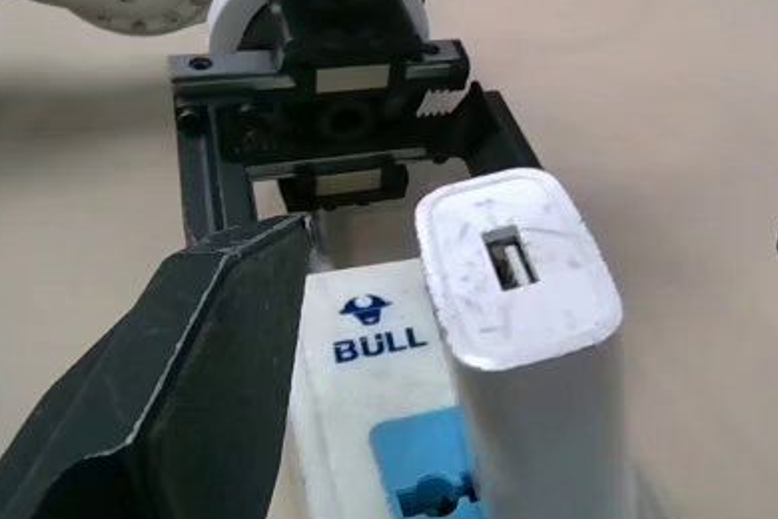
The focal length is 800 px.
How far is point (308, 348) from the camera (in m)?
0.156
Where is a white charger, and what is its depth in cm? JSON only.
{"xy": [521, 286], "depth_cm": 10.8}
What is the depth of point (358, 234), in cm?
23.3
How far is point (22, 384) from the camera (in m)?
0.183
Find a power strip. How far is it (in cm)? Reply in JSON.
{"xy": [374, 420], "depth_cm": 14.3}
